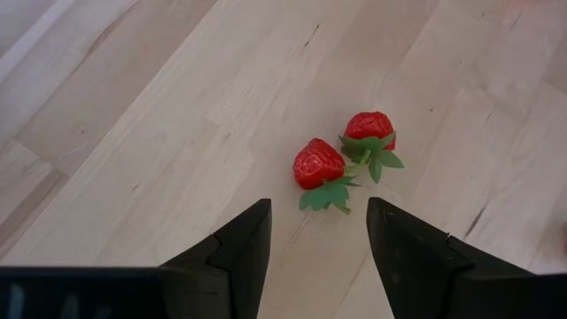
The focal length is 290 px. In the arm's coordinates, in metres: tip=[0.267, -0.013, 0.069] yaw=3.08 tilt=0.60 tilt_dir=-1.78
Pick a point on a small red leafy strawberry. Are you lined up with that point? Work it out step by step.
Small red leafy strawberry: at (322, 178)
Where the gripper would land if it went straight down: (290, 221)
Offset right in the image ≈ 0.016 m
Offset up in the image ≈ 0.023 m
Image right, in the arm's axes = (cos(yaw), sin(yaw)) = (cos(3.08), sin(3.08)) = (-0.998, 0.062)
Image up, in the arm's axes = (-sin(yaw), cos(yaw)) = (-0.062, -0.998)
Move = offset right * image right + offset up * image up = 0.016 * (-0.998, 0.062) + 0.023 * (-0.062, -0.998) = (-0.017, -0.022) m
Goal = tip + move = (0.267, -0.013) + (-0.017, -0.022) = (0.250, -0.035) m
Length of the move = sqrt((-0.017)^2 + (-0.022)^2) = 0.028 m
Lined up (within 0.02 m)? 0.028 >= 0.02, so no
